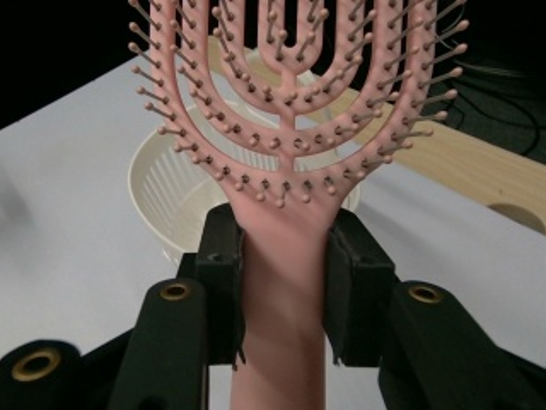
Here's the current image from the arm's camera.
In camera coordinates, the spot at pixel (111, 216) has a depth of 364 mm.
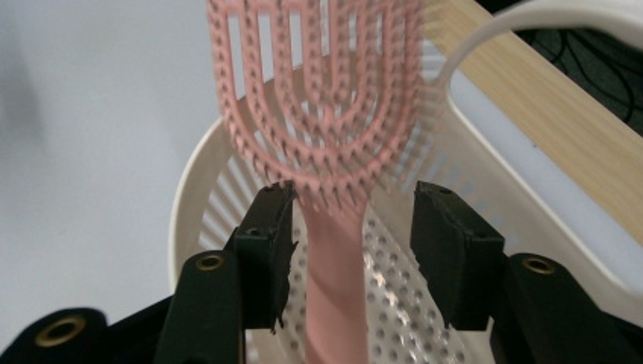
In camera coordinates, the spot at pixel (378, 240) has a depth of 199 mm.
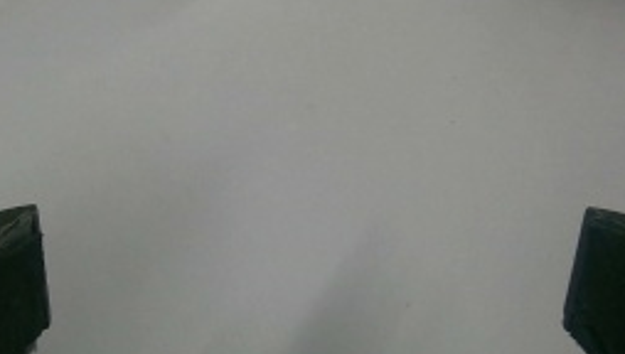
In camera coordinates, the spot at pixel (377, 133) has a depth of 216 mm.
